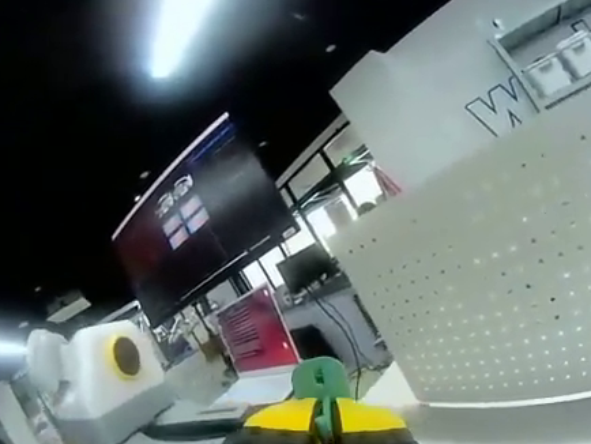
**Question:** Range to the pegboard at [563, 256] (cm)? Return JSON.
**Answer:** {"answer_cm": 20.7}

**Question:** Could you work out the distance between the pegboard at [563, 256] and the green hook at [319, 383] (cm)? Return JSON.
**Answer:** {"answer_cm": 29.3}

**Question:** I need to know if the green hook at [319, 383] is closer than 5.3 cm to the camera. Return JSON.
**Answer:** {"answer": false}

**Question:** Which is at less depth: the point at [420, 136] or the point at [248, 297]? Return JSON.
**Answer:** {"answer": "point at [248, 297]"}

